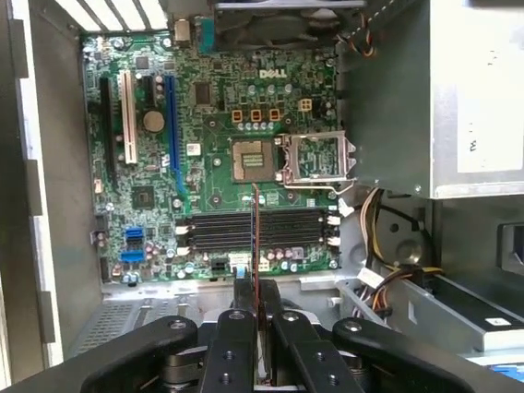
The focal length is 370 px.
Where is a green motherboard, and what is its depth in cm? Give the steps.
Position in the image: (188, 125)
Edge pixels: (209, 53), (221, 277)
Span in pixels = √((221 − 209)² + (277 − 53)²) = 224 px
True span ≈ 22.4 cm
Distance = focal length × true span / span in pixels = 370 × 22.4 / 224 = 37.0 cm
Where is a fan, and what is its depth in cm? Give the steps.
Position in the image: (277, 9)
Edge pixels: (215, 8), (364, 6)
Span in pixels = √((364 − 215)² + (8 − 6)²) = 149 px
True span ≈ 9.0 cm
Distance = focal length × true span / span in pixels = 370 × 9.0 / 149 = 22.3 cm
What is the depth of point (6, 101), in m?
0.199
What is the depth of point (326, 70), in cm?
36.0
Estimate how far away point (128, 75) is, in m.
0.336
